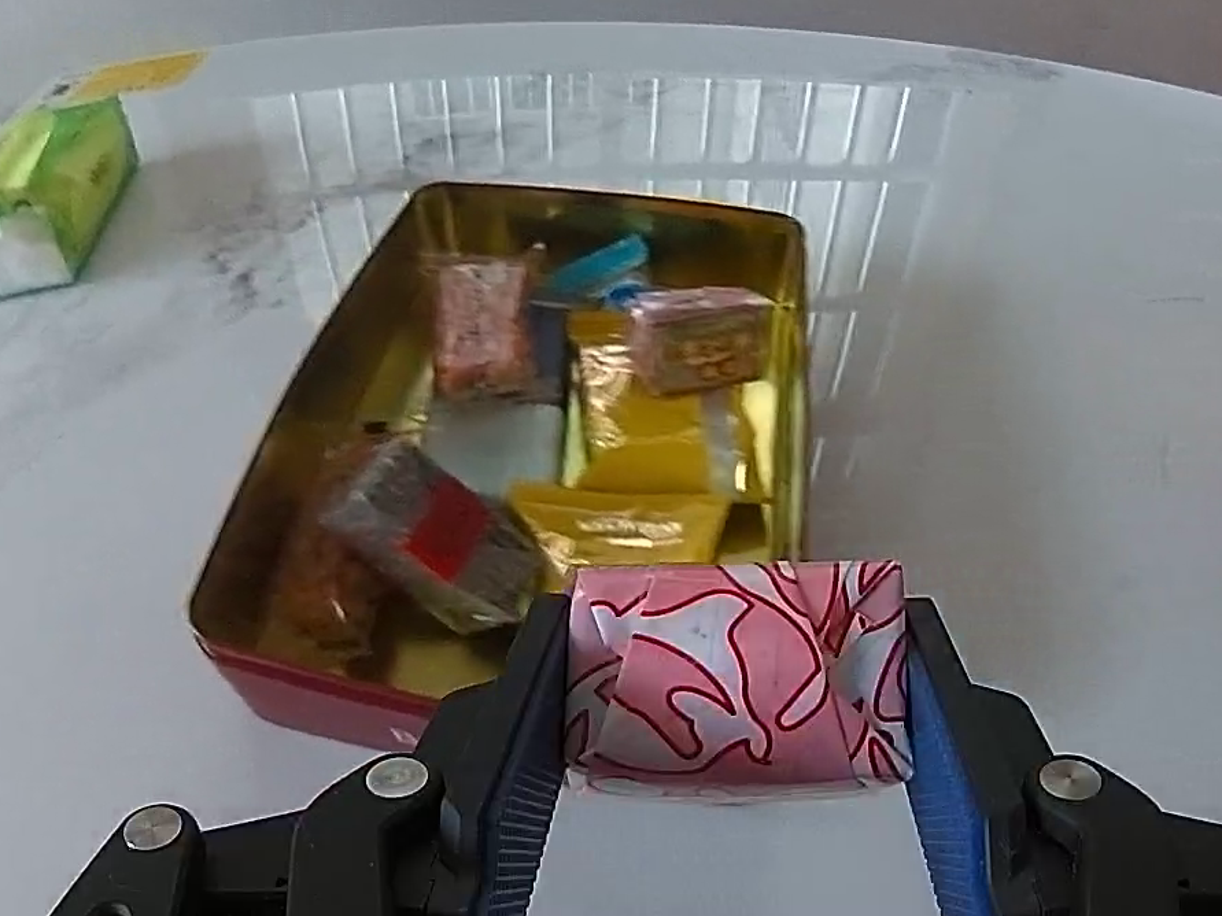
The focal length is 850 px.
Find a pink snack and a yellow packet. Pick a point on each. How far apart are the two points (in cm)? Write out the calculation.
Pink snack: pixel (707, 678), depth ≈ 9.9 cm
Yellow packet: pixel (645, 442), depth ≈ 30.2 cm
Difference across the image ≈ 3.2 cm
Depth difference = 30.2 - 9.9 = 20.3 cm
Total distance = √(difference across the image² + depth difference²) = √(3.2² + 20.3²) = 20.6 cm
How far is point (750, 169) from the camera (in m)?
0.484
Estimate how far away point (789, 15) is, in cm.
118.5
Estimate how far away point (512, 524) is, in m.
0.273
